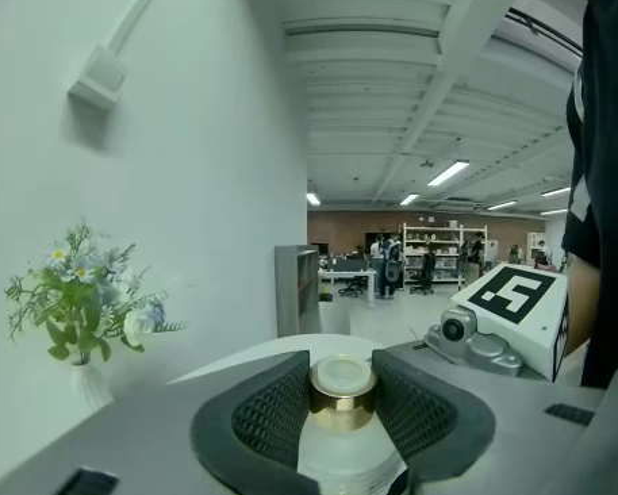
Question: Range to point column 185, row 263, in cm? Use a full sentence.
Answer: The camera is separated from point column 185, row 263 by 54.8 centimeters.

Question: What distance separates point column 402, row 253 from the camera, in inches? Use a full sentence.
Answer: In this image, the depth of point column 402, row 253 is roughly 178.6 inches.

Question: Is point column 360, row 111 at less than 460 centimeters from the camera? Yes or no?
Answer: Yes

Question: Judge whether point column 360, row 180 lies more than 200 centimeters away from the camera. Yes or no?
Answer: Yes

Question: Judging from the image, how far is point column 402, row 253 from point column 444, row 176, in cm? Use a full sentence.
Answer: Point column 444, row 176 lies at a distance from point column 402, row 253 of about 208.9 centimeters.

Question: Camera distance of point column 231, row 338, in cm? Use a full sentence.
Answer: The camera is separated from point column 231, row 338 by 75.9 centimeters.

